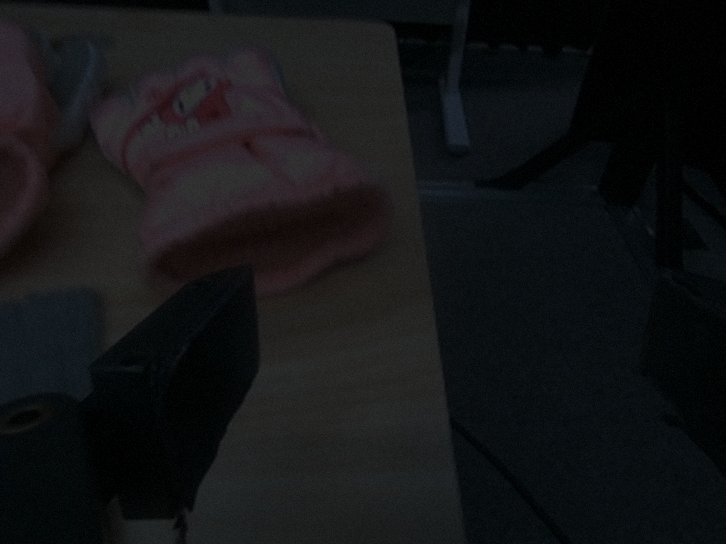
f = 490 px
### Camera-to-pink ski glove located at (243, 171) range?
183 millimetres

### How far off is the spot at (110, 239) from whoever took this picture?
233 millimetres

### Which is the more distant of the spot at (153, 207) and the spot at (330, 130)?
the spot at (330, 130)

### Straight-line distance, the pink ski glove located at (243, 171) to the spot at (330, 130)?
142 millimetres

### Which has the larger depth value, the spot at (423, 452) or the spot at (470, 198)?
the spot at (470, 198)

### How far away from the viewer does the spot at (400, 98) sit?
349 millimetres

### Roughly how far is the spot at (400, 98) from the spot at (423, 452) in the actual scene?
262 millimetres

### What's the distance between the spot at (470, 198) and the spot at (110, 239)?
1109 millimetres

